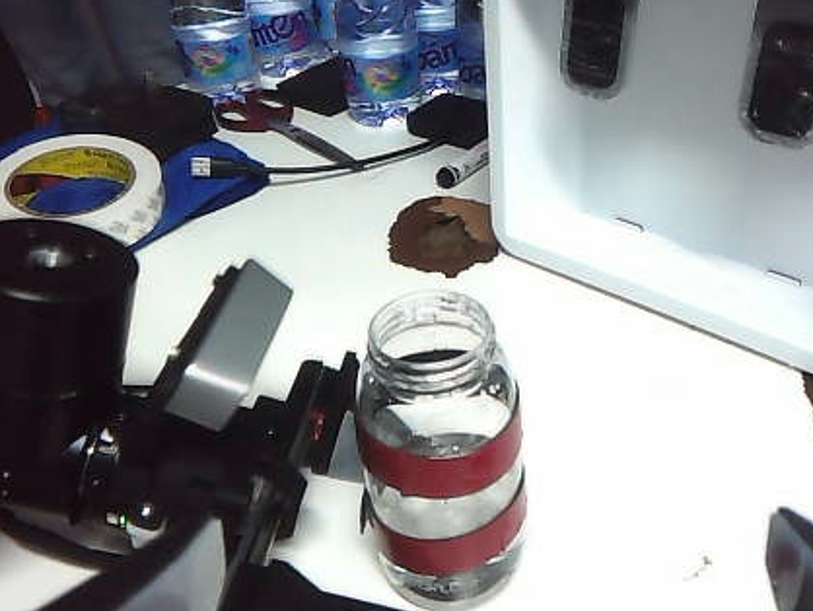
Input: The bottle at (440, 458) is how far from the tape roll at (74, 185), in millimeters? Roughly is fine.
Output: 451 mm
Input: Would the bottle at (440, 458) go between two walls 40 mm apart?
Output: nope
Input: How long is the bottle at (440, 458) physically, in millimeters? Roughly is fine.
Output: 136 mm
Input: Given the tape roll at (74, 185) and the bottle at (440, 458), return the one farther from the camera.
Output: the tape roll
